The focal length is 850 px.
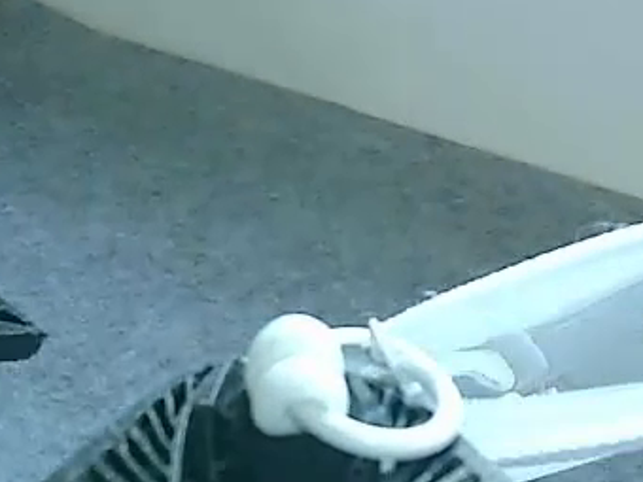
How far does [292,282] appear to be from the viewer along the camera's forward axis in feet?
1.44

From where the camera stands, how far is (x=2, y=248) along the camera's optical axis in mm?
461

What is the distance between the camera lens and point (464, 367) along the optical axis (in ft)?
0.44

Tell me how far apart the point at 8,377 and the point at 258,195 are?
18.0 centimetres

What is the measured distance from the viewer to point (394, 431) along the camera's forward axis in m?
0.11

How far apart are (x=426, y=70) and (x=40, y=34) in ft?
1.10

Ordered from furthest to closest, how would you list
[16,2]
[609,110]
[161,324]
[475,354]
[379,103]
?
[16,2] > [379,103] > [609,110] > [161,324] > [475,354]

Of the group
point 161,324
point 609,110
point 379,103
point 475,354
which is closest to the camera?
point 475,354

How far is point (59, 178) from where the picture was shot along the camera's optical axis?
0.52 meters

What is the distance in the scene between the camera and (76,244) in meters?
0.47

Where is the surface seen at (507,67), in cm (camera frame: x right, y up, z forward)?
(11.3, 10.5, 51.3)

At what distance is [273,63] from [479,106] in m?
0.17

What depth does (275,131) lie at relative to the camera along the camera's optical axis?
569 millimetres

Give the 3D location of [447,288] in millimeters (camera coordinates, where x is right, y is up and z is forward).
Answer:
(64, -24, 434)

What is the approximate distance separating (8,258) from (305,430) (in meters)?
0.38

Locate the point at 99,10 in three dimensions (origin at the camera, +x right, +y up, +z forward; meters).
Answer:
(-0.183, 0.191, 0.706)

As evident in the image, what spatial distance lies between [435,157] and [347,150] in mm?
57

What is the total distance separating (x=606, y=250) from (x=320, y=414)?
0.06 metres

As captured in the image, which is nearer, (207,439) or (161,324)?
(207,439)

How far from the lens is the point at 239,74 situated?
0.64 meters

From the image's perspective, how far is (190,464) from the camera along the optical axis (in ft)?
0.35

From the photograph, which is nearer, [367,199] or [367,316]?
[367,316]

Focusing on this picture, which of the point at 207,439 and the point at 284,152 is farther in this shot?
the point at 284,152
